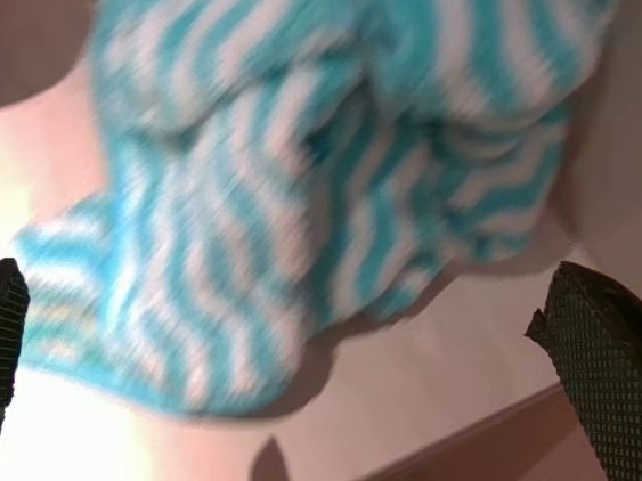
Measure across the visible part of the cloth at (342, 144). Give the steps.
Real size ~ 16.9 cm
Opposite edges: (89, 54), (537, 213)
Apparent size = sqrt((537 - 89)**2 + (213 - 54)**2) = 475 px
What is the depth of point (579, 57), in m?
0.190
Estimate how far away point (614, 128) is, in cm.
26.9
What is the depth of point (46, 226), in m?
0.277
